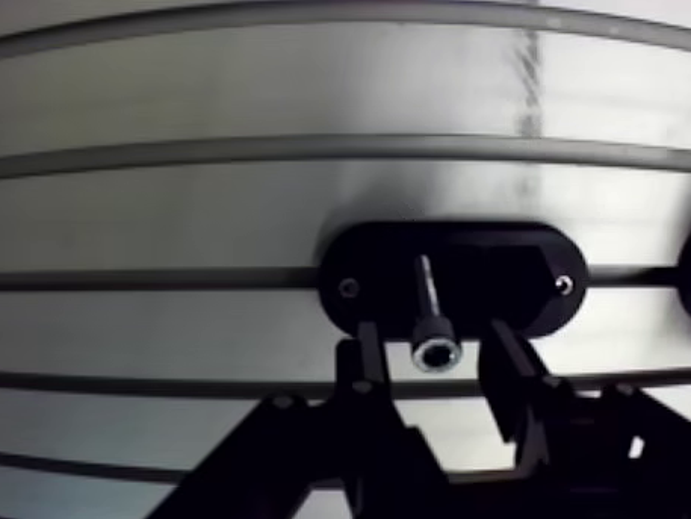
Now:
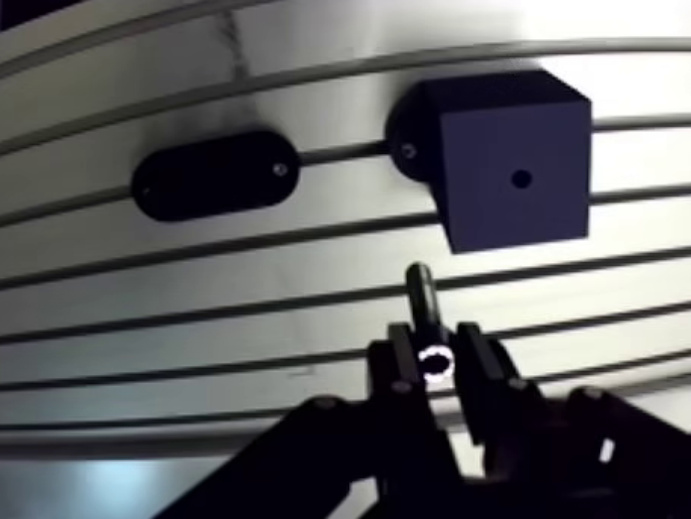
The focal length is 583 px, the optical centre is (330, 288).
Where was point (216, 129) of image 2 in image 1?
[474, 206]
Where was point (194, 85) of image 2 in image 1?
[458, 129]
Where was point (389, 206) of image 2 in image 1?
[656, 355]
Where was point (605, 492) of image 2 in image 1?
on the gripper
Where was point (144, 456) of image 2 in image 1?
out of view
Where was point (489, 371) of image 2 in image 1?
on the gripper
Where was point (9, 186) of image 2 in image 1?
[83, 228]
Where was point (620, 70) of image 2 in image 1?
out of view
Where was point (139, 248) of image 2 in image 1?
[288, 372]
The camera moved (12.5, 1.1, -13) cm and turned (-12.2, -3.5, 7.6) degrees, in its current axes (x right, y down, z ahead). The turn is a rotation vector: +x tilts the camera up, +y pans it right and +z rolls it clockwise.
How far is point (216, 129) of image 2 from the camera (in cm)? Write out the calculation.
In image 1: (474, 206)
Lens distortion: too large to triangulate
Depth by eye ≈ 32.6 cm
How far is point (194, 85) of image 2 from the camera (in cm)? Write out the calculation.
In image 1: (458, 129)
Lens distortion: too large to triangulate
Depth by eye ≈ 31.1 cm
